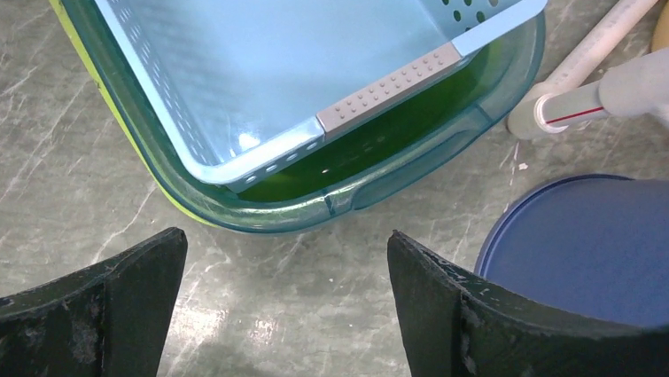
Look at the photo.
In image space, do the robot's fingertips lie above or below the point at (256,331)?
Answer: In the picture, the robot's fingertips are above the point at (256,331).
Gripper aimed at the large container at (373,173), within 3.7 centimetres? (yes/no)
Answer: no
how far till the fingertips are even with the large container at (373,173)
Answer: Estimated 5.7 centimetres.
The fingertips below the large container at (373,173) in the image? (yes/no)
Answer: Yes.
